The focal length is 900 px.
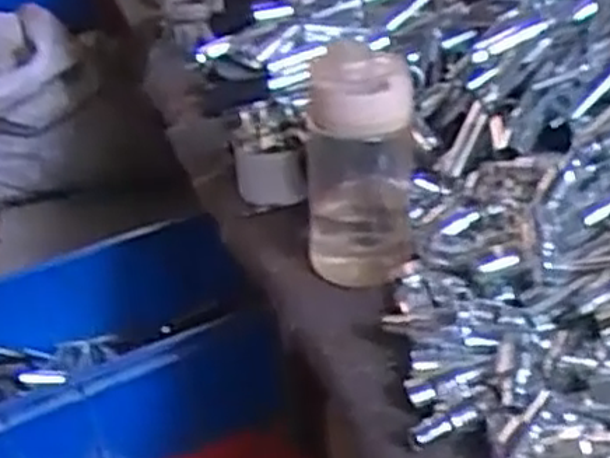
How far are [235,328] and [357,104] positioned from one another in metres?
0.41

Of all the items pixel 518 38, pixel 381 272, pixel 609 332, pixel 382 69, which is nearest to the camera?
pixel 609 332

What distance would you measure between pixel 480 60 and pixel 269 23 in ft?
1.19

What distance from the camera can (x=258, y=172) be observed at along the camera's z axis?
0.75 meters

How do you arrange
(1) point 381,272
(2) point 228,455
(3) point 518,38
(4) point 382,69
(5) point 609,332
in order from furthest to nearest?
(2) point 228,455 → (3) point 518,38 → (1) point 381,272 → (4) point 382,69 → (5) point 609,332

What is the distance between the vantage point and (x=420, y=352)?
53.1cm

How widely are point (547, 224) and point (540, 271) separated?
29 mm

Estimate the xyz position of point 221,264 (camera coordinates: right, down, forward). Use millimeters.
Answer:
(-103, 44, 1154)

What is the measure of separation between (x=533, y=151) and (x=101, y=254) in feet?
2.26

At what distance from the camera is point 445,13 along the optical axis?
83.1cm

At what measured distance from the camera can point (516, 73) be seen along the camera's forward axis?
693mm

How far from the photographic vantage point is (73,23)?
2250 mm

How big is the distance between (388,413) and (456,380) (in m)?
0.04

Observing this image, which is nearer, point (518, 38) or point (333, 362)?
point (333, 362)

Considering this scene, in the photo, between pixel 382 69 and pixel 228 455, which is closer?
pixel 382 69

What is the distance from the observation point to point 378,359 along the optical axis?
0.55 metres

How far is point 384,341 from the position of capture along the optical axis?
1.843 ft

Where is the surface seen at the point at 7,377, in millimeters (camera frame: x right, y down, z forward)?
(-339, 170, 1086)

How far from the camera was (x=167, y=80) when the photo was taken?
1095 mm

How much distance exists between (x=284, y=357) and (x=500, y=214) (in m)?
0.39

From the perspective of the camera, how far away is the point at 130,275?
117.1 centimetres

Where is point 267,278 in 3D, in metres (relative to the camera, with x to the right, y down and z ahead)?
(-0.026, 0.036, 0.666)

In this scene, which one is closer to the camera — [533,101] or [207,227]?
[533,101]
